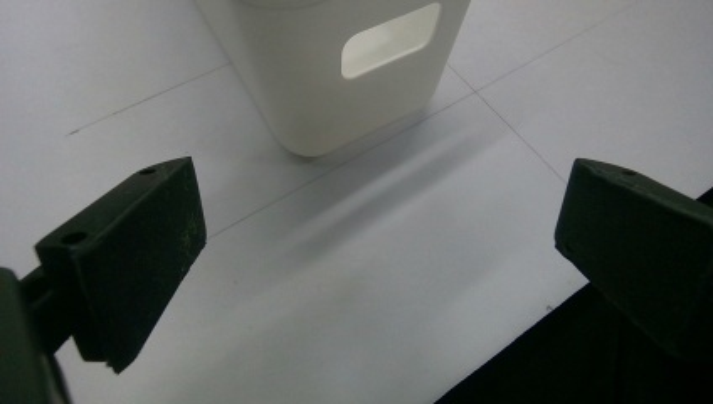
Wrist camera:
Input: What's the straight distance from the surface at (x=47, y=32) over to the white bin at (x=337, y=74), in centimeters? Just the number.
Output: 20.9
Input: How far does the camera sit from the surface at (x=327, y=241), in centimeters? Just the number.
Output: 16.5
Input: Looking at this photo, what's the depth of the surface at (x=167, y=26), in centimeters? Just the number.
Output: 22.3
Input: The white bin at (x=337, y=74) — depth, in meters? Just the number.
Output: 0.130
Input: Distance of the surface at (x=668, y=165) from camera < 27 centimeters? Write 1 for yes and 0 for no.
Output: 1
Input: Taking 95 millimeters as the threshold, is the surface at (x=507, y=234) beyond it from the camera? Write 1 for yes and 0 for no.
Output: 1
